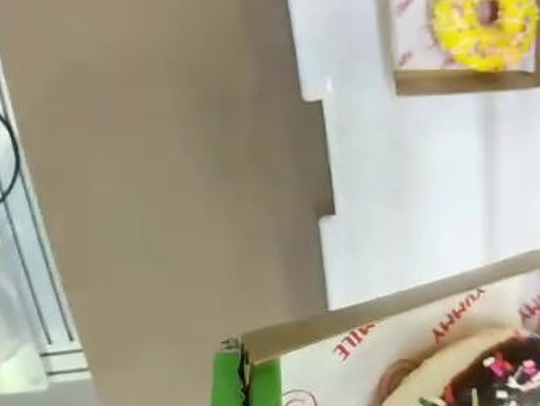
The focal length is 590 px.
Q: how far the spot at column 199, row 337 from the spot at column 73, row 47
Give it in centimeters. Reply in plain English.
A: The distance separating the spot at column 199, row 337 and the spot at column 73, row 47 is roughly 28.6 centimetres.
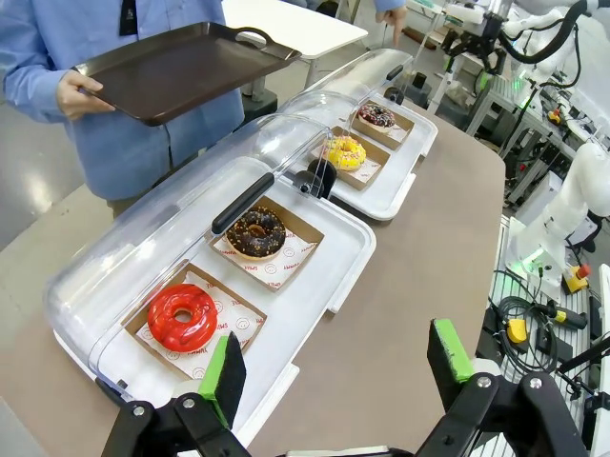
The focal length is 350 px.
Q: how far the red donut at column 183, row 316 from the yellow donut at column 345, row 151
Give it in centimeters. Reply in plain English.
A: The distance separating the red donut at column 183, row 316 and the yellow donut at column 345, row 151 is roughly 44.8 centimetres.
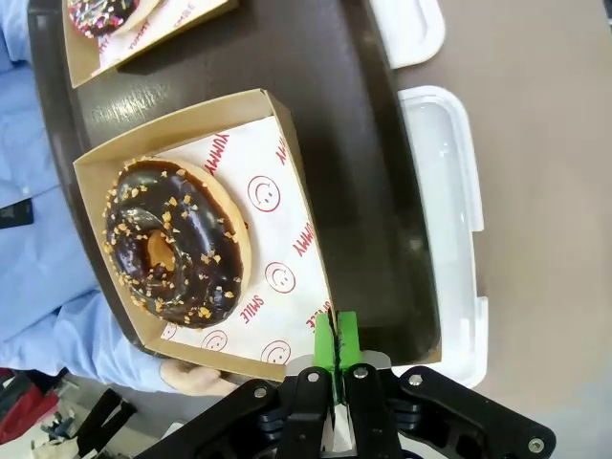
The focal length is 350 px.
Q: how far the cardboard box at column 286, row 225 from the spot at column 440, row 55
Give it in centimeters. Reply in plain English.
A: The distance separating the cardboard box at column 286, row 225 and the spot at column 440, row 55 is roughly 31.8 centimetres.
